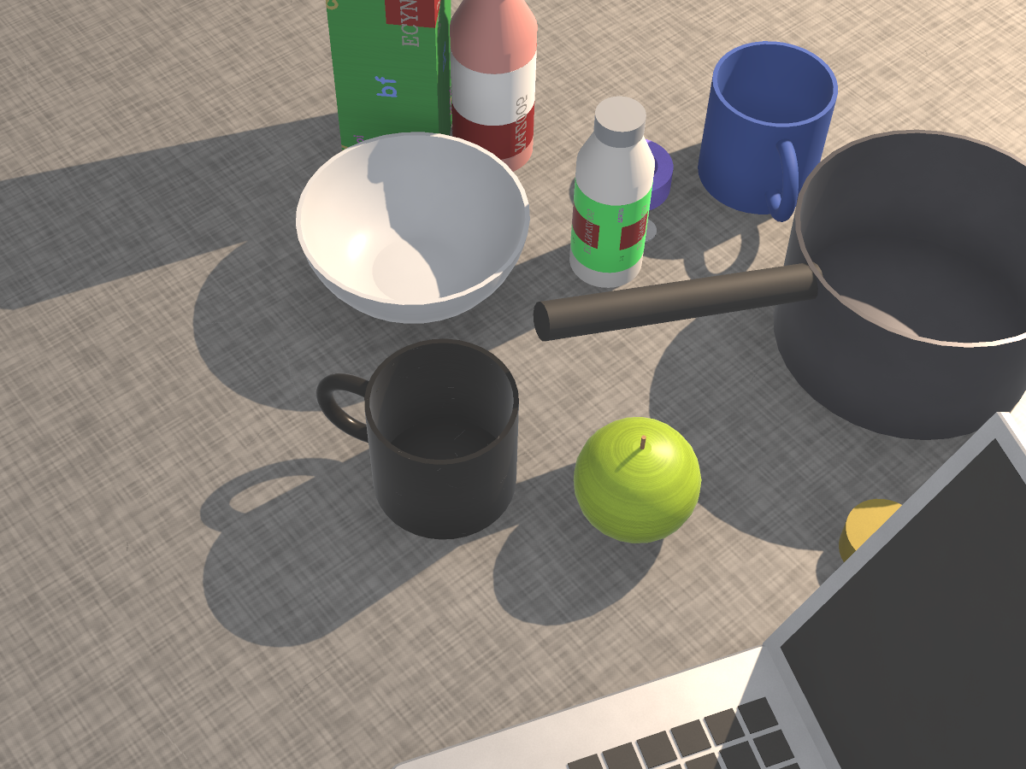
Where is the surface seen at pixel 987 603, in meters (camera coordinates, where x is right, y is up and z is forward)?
(0.215, -0.100, 0.661)

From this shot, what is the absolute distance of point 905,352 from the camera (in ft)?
2.67

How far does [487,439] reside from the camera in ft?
2.85

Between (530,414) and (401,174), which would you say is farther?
(401,174)

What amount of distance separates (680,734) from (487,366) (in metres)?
0.23

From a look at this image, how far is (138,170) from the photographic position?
1000 millimetres

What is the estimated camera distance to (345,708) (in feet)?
2.53

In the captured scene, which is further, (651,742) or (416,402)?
(416,402)

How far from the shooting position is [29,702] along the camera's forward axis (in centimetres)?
77.0

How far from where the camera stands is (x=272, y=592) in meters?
0.81

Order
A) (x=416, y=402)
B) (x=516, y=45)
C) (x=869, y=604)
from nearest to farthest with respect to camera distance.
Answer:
(x=869, y=604) < (x=416, y=402) < (x=516, y=45)

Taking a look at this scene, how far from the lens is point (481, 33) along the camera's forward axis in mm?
910

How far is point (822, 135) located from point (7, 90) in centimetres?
57.4

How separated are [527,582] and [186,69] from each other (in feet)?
1.59

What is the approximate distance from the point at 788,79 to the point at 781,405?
0.785ft

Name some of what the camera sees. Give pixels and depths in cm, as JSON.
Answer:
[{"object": "bottle", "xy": [612, 196], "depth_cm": 87.5}, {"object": "pot", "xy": [893, 260], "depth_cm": 95.7}]

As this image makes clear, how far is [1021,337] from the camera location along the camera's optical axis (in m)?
0.81

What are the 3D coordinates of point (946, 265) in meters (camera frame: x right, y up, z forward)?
(0.285, 0.078, 0.955)
